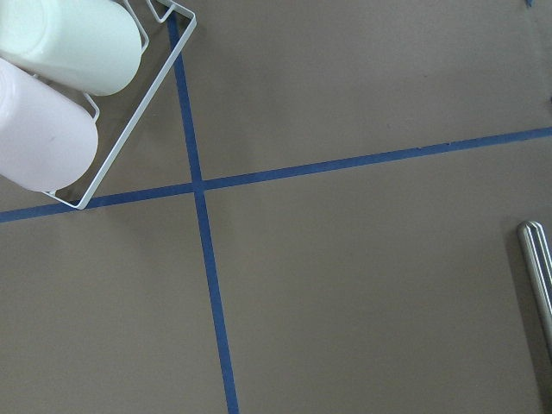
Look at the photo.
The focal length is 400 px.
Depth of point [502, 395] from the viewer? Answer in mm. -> Its depth is about 399 mm.
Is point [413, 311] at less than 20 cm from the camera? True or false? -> False.
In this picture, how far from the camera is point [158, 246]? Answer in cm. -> Around 38.7 cm.
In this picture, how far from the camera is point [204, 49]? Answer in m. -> Approximately 0.415 m.
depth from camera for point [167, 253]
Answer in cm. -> It's about 38.7 cm away.
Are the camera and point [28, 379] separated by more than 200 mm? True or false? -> True.
